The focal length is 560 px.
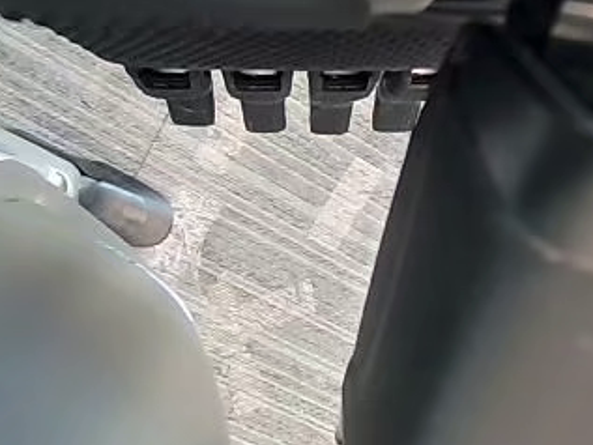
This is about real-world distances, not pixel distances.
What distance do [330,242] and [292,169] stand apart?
0.316 feet

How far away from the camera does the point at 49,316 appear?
157mm

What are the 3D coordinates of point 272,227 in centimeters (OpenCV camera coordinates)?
(-2.7, 0.6, 62.8)

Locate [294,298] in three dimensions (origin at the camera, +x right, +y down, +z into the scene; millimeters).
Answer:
(-1, 89, 647)

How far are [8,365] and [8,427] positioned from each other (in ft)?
0.063

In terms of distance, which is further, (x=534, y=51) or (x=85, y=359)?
(x=85, y=359)

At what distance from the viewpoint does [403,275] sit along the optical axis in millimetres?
60

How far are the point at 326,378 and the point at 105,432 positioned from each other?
566mm

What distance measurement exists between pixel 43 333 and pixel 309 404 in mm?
564

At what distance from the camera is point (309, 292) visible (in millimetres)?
650

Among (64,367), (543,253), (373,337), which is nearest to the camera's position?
(543,253)

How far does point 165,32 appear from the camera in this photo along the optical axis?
2.45 inches

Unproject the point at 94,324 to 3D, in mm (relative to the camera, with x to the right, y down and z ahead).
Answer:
(-62, 32, 171)

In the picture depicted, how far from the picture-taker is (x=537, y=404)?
0.167ft

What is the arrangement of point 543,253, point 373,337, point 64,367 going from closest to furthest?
1. point 543,253
2. point 373,337
3. point 64,367

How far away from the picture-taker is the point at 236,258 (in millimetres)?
625

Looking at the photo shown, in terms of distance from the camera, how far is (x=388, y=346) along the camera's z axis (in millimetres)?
63

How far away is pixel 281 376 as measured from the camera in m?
0.658

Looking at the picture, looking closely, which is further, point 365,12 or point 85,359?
point 85,359

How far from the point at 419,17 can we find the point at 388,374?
0.039m

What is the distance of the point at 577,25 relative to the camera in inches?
1.82

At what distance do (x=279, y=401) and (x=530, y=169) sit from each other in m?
0.656
